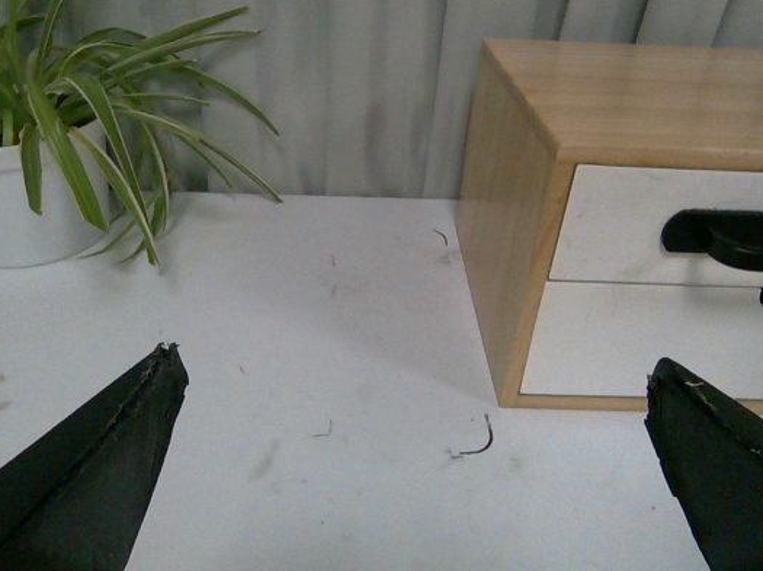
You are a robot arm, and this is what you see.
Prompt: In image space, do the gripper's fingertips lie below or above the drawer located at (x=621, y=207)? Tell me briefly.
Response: The gripper's fingertips appear below the drawer located at (x=621, y=207) in the shot.

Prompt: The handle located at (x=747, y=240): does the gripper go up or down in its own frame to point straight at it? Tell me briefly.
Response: Go down.

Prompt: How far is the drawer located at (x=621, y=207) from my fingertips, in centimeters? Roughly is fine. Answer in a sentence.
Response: The drawer located at (x=621, y=207) is located 28 centimeters from the end effector's fingertips.

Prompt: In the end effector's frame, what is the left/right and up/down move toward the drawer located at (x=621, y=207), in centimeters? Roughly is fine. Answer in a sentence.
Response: Move the gripper 15 centimeters to the right and 9 centimeters down.

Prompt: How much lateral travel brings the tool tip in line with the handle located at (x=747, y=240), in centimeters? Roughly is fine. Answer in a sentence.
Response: The side offset from the fingertips to the handle located at (x=747, y=240) works out to 22 centimeters to the right.

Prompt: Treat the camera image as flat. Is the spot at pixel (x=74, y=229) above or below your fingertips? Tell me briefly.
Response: In the camera image, the spot at pixel (x=74, y=229) is above the fingertips.

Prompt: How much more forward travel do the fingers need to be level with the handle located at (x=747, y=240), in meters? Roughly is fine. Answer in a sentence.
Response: The approach-axis offset between the TCP and the handle located at (x=747, y=240) is 0.20 meters.

